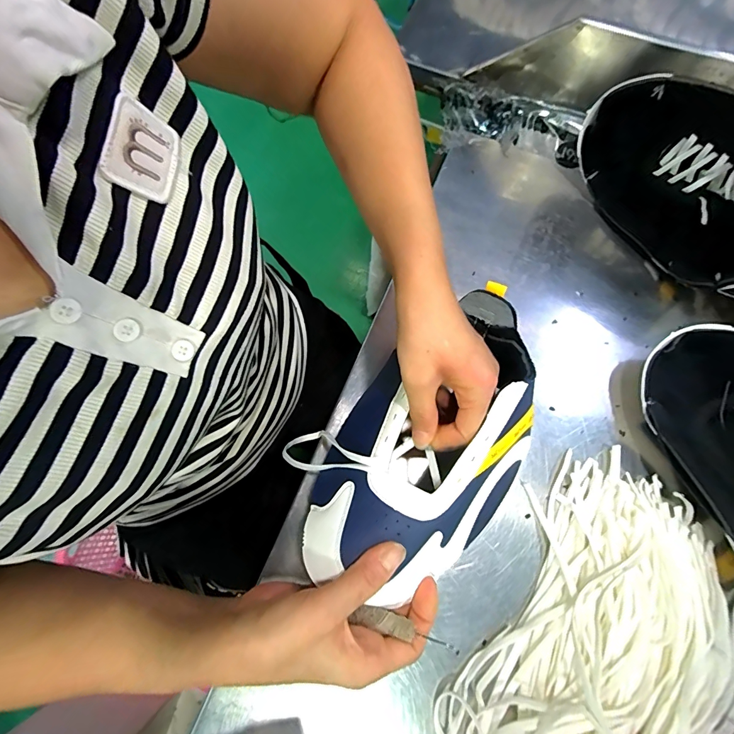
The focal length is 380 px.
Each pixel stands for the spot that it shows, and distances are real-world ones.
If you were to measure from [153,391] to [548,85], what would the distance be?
21.07 inches

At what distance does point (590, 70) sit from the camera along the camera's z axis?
40.8 cm

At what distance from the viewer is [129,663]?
0.736 feet

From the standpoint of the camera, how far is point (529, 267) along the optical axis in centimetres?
40.8

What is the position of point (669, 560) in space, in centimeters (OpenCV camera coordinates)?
(24.7, 15.8, 30.6)

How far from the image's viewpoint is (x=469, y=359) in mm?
245

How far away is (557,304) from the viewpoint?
39.6cm

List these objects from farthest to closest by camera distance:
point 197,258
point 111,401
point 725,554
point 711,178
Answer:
point 711,178 > point 725,554 > point 197,258 > point 111,401

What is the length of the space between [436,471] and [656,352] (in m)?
0.246

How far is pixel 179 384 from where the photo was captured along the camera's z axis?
20.5cm

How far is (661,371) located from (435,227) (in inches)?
10.51

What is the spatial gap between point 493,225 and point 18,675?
531 mm

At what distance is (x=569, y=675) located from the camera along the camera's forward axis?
11.23 inches

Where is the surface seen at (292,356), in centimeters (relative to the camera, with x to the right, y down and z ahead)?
(-8.7, -1.2, 43.9)

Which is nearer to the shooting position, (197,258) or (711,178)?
(197,258)

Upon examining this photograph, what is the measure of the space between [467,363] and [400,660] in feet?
0.623

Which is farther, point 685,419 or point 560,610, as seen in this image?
point 685,419

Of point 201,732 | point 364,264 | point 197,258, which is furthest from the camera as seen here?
point 364,264

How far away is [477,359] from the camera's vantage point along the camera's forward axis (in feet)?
0.812

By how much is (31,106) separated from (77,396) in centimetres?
11.3

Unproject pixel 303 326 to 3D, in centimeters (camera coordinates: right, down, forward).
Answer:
(-8.0, -5.1, 46.9)

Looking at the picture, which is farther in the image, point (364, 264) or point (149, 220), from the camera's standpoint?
point (364, 264)

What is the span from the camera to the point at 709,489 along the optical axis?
31.5 centimetres
